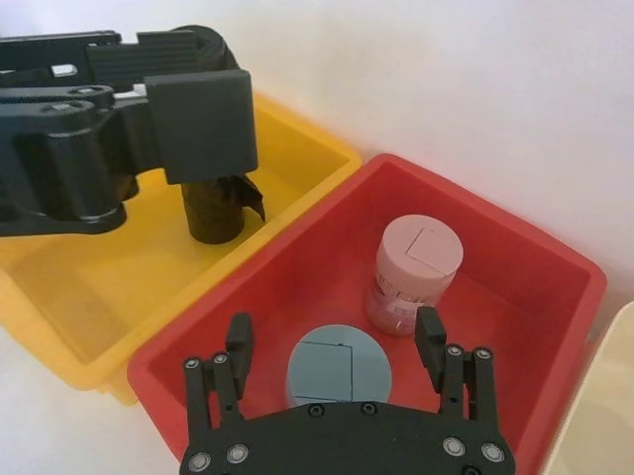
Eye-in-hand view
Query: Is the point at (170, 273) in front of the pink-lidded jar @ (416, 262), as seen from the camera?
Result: No.
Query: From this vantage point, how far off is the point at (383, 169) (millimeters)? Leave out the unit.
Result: 307
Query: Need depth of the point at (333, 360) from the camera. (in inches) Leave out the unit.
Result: 7.2
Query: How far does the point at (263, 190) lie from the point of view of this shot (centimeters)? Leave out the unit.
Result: 36.5
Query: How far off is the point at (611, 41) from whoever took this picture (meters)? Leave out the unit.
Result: 0.200
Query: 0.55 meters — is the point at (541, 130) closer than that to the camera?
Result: Yes.
